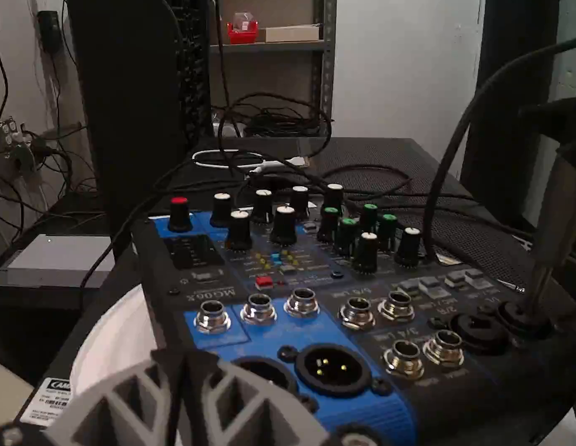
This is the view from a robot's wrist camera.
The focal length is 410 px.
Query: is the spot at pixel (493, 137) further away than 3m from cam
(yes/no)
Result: no
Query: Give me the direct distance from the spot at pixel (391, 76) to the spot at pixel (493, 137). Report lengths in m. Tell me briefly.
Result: 0.48m or so.
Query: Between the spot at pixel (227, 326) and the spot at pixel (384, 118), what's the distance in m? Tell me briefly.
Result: Roughly 1.87m in a straight line.
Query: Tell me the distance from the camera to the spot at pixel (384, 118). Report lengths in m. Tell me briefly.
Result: About 1.88m.
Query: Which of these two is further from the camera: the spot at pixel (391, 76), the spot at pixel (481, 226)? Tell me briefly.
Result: The spot at pixel (391, 76) is the more distant one.
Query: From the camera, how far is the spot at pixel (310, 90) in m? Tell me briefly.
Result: 1.81m or so.
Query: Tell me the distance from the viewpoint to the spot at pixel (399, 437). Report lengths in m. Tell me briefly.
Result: Close to 0.11m.
